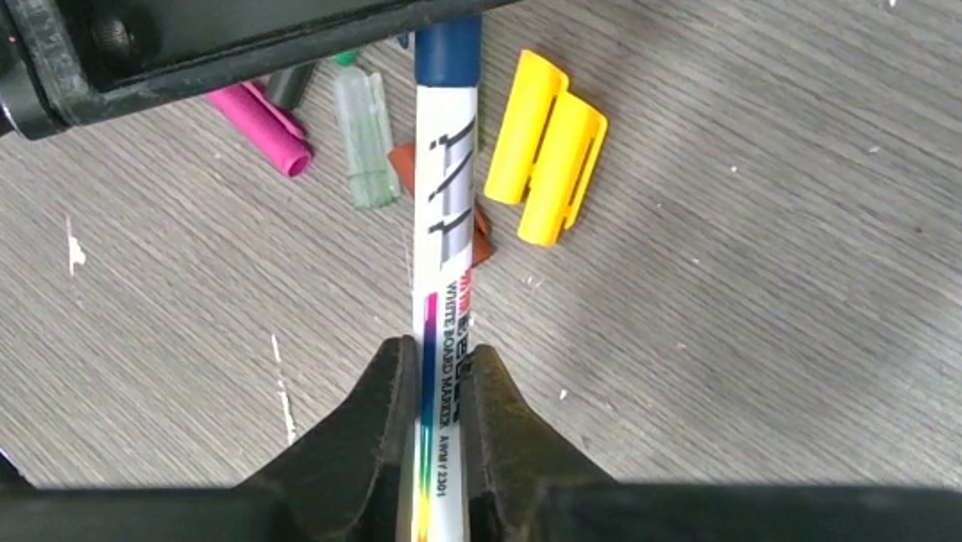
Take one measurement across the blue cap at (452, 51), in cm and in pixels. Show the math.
Physical size ≈ 1.0 cm
Edge pixels: (415, 51), (480, 51)
Apparent size = 480 - 415 = 65 px
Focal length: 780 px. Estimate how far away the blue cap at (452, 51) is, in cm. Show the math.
Distance = focal length · physical size / apparent size = 780 · 1.0 / 65 = 12.0 cm
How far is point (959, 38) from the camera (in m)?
0.179
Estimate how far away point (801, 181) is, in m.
0.195
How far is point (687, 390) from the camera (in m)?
0.210
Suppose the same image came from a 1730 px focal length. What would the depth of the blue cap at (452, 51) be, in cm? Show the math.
Distance = focal length · physical size / apparent size = 1730 · 1.0 / 65 = 26.6 cm
